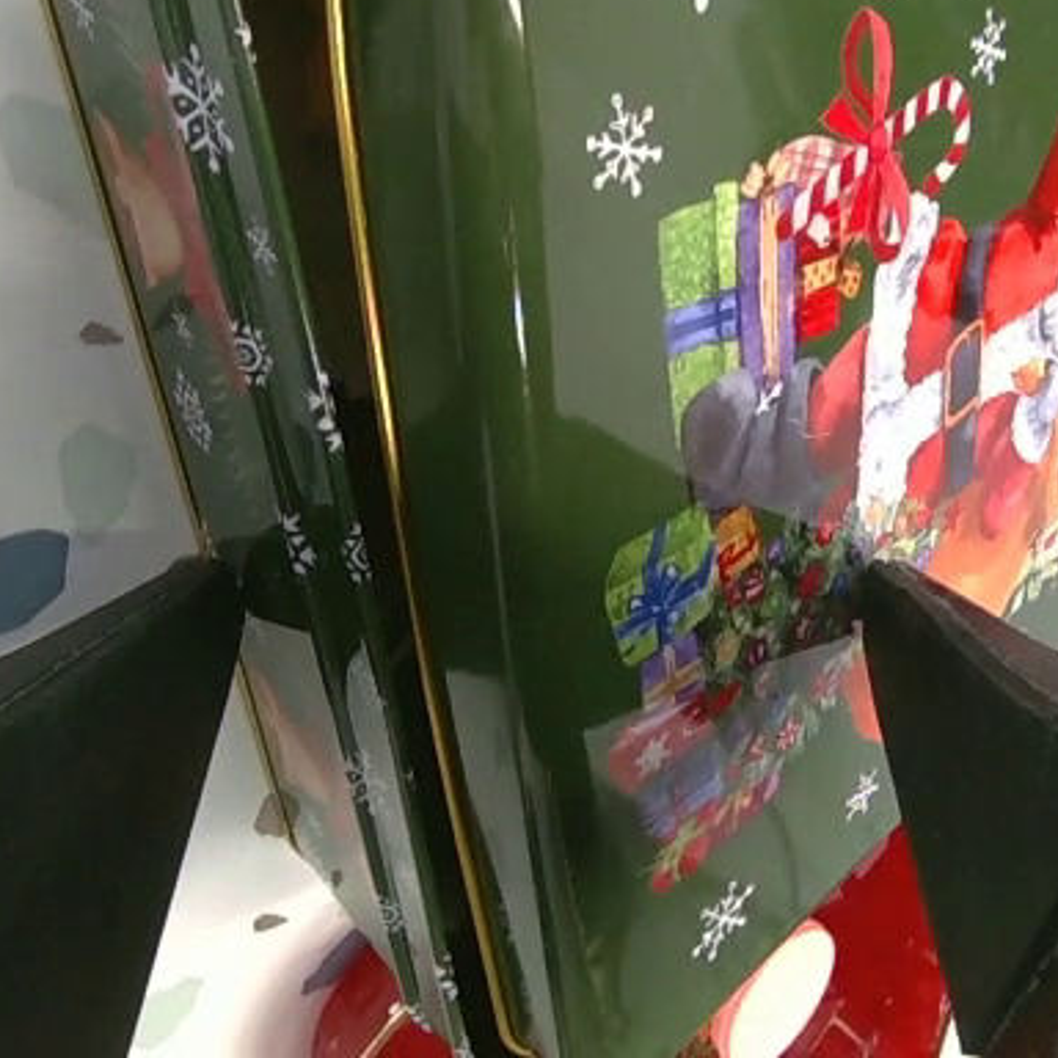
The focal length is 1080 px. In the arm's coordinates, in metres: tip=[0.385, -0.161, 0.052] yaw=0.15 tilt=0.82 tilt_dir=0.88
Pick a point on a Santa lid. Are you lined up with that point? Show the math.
Santa lid: at (781, 996)
Spot straight below the gripper: (545, 583)
Error right in the image ≈ 0.108 m
Error up in the image ≈ -0.181 m
Image right, in the arm's axes = (cos(yaw), sin(yaw)) = (cos(0.15), sin(0.15)) = (0.989, 0.149)
Image up, in the arm's axes = (-sin(yaw), cos(yaw)) = (-0.149, 0.989)
Move = error right × image right + error up × image up = 0.108 × (0.989, 0.149) + (-0.181) × (-0.149, 0.989) = (0.134, -0.163) m
New position = tip + move = (0.385, -0.161) + (0.134, -0.163) = (0.519, -0.324) m
Length of the move = √(0.134² + (-0.163)²) = 0.211 m
Lined up (within 0.02 m)? 0.211 ≥ 0.02, so no
